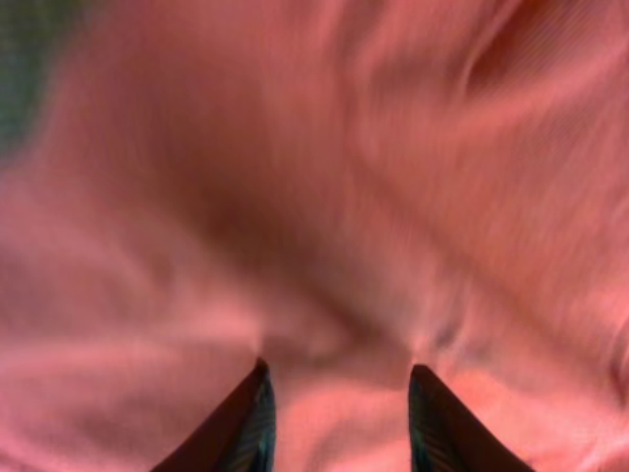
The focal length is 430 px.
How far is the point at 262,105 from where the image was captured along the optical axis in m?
0.072

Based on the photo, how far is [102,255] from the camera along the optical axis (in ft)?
0.262

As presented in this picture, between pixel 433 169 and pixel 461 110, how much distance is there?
1.2 cm

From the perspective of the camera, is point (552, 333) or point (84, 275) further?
point (552, 333)

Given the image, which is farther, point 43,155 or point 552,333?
point 552,333

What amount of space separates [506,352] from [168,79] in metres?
0.095

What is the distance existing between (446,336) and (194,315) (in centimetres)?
5.7

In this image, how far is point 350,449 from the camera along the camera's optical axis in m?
0.111

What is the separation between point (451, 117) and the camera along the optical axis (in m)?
0.076

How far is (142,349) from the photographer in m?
0.090

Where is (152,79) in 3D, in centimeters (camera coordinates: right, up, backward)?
(-2.5, 2.5, -6.8)

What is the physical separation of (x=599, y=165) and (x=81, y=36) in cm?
9.6

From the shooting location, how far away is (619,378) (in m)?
0.112

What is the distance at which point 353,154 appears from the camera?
0.077 metres

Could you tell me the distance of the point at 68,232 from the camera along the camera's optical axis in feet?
0.254

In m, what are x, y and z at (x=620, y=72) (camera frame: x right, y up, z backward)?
(0.058, 0.031, -0.076)

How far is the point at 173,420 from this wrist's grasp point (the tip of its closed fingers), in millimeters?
39

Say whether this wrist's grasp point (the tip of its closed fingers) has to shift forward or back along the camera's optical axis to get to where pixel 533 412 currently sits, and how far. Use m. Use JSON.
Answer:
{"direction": "forward", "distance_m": 0.018}

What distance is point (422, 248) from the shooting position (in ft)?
0.287

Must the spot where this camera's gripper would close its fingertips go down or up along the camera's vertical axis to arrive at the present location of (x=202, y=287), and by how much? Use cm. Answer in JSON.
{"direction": "up", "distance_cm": 2.4}

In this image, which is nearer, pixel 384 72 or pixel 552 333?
pixel 384 72

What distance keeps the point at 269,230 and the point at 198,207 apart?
0.013 metres

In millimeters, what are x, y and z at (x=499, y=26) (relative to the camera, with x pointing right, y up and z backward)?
(32, 36, -71)

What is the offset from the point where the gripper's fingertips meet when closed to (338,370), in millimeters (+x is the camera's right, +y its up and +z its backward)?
(0, 3, -3)
